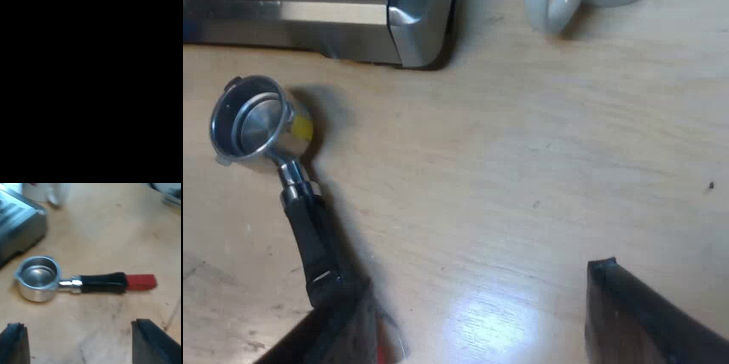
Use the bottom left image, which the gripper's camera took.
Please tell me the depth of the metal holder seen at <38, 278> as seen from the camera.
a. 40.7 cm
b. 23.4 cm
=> a. 40.7 cm
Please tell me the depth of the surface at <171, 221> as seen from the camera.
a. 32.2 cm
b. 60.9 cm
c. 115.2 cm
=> b. 60.9 cm
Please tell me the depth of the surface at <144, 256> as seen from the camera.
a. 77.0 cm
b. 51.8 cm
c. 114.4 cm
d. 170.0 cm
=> b. 51.8 cm
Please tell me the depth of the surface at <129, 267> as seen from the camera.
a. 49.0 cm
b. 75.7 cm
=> a. 49.0 cm
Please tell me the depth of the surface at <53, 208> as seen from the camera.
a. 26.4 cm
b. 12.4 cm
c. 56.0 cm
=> c. 56.0 cm
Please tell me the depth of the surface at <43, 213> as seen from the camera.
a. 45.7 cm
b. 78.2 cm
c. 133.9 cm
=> a. 45.7 cm
